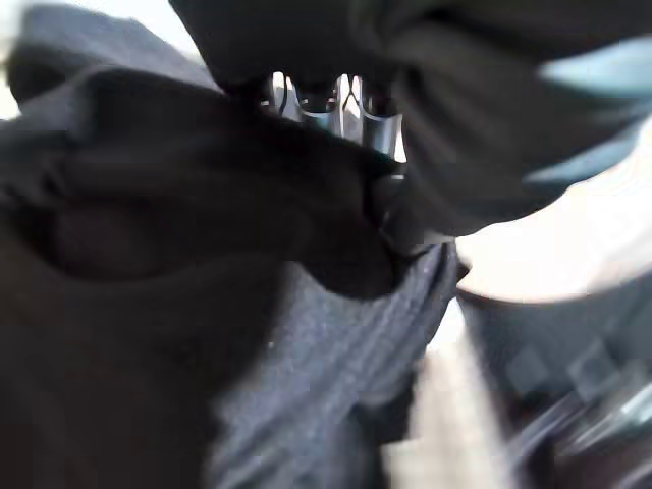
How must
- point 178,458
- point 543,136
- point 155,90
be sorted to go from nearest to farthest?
point 543,136 → point 178,458 → point 155,90

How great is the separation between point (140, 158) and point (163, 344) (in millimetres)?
59

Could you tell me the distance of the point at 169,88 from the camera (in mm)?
111

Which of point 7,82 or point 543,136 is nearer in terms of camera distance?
point 543,136

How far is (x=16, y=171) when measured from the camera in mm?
104

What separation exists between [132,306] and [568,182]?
0.347ft

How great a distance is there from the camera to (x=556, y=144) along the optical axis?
1.70 inches

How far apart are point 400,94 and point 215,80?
0.155ft

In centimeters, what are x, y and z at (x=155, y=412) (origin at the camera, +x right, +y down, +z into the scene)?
(-4.6, 3.9, 8.4)

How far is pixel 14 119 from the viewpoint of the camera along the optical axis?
0.355 feet

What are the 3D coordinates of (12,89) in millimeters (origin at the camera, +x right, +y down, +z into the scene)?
(-135, -73, 132)

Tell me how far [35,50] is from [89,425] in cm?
15.4

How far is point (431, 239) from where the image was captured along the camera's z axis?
0.08 m

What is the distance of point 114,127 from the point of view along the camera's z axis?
0.359 ft

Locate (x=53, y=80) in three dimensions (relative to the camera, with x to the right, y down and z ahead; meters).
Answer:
(-0.118, -0.077, 0.133)

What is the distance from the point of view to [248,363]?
85 millimetres

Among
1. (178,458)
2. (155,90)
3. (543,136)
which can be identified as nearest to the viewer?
(543,136)

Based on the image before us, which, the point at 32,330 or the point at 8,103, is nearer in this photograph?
the point at 32,330

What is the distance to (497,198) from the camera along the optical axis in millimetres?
55

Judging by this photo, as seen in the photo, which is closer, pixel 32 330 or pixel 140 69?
pixel 32 330

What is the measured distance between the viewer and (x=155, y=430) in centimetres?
8.3

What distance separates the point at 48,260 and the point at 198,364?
0.194 ft

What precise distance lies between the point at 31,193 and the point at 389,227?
116mm
